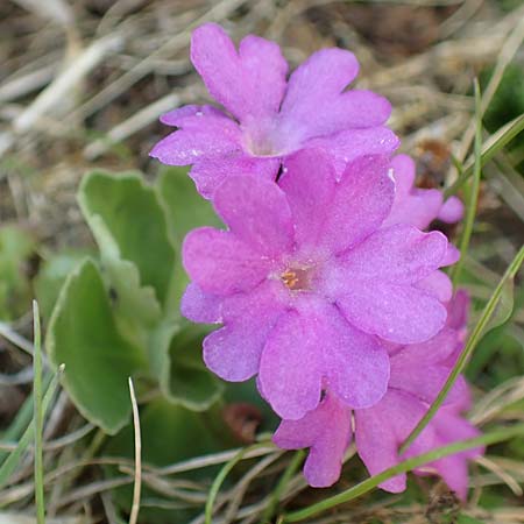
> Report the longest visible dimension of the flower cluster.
Best guess, 47 mm.
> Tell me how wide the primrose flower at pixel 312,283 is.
About 24 mm, judging by the image.
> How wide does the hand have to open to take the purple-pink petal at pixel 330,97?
About 11 mm across.
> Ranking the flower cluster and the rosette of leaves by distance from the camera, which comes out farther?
My answer is the rosette of leaves.
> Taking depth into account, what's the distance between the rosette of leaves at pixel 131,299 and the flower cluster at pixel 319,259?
Estimated: 35 mm.
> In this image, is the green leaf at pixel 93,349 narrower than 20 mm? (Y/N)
Y
